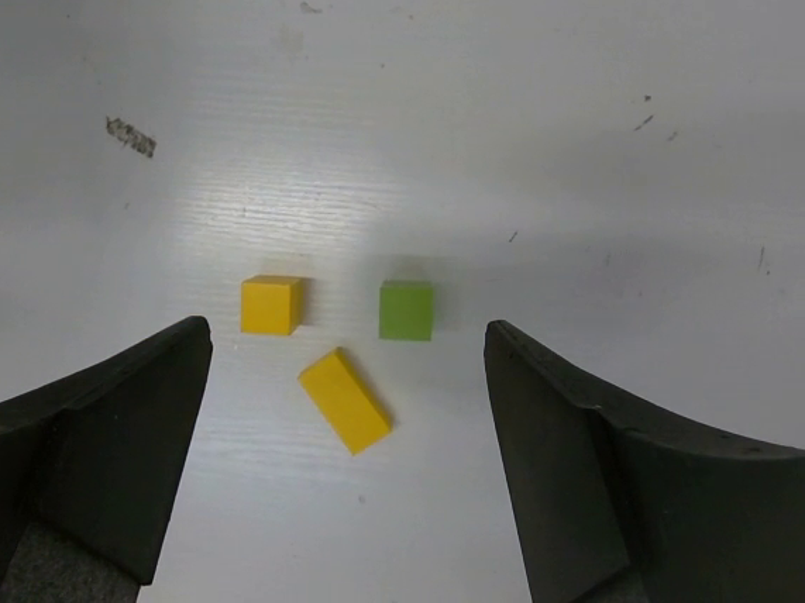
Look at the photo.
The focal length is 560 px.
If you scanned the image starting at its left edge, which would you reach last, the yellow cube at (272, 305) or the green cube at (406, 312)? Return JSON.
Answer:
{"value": "the green cube"}
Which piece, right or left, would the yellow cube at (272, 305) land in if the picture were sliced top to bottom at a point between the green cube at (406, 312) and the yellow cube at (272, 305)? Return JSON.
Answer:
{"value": "left"}
